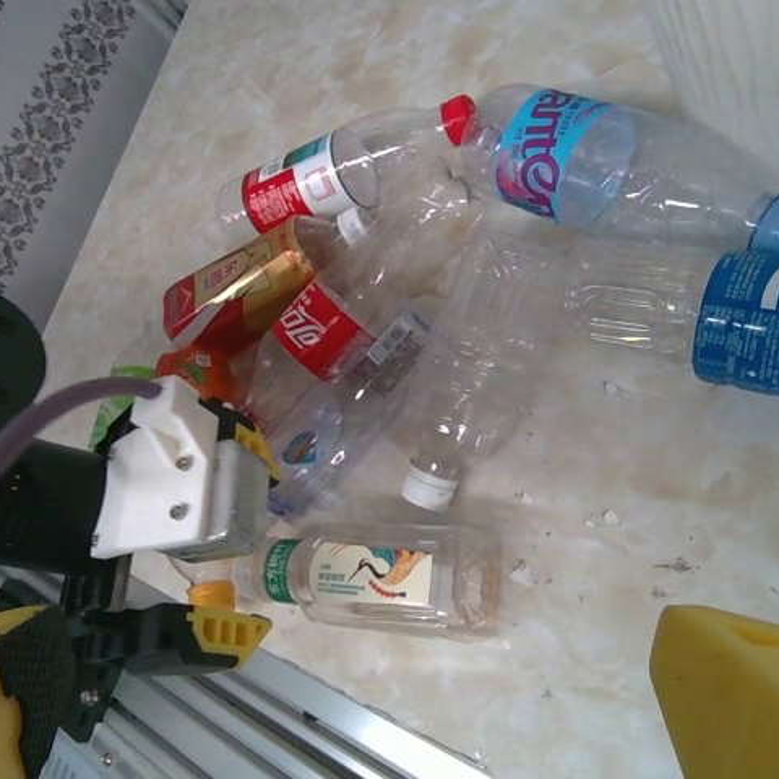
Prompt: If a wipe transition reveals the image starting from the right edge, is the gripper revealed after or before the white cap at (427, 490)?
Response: after

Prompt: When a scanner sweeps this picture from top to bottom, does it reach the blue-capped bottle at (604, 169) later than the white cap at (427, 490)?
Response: no

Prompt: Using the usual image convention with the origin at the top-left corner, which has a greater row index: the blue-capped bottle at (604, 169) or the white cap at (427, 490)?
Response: the white cap

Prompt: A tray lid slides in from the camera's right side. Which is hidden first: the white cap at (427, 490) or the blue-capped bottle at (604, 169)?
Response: the blue-capped bottle

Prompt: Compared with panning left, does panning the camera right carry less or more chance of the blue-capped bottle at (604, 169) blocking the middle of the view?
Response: more

